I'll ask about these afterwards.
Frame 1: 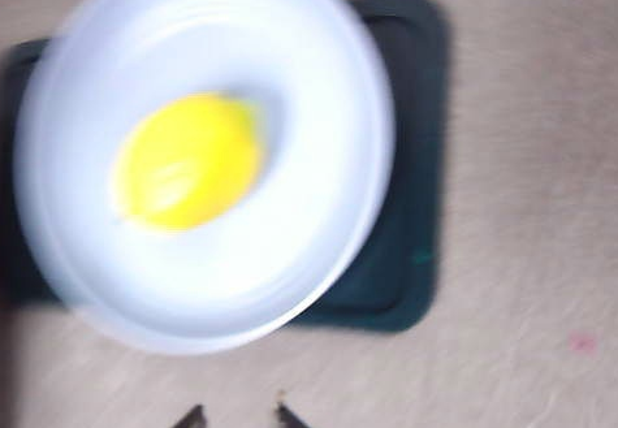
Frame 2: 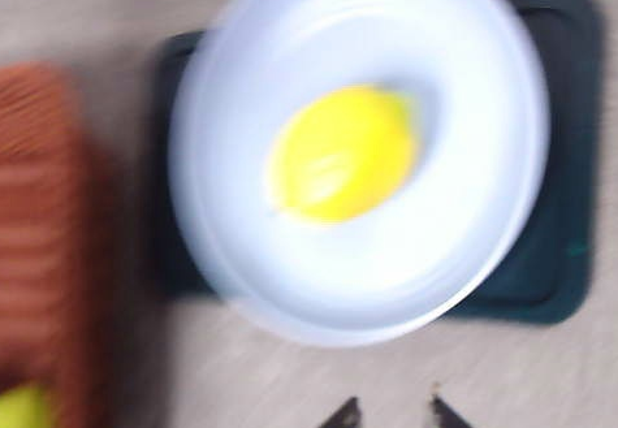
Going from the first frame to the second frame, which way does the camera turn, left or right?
Left.
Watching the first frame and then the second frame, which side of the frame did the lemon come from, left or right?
Left.
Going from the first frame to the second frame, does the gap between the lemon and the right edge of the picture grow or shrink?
Shrink.
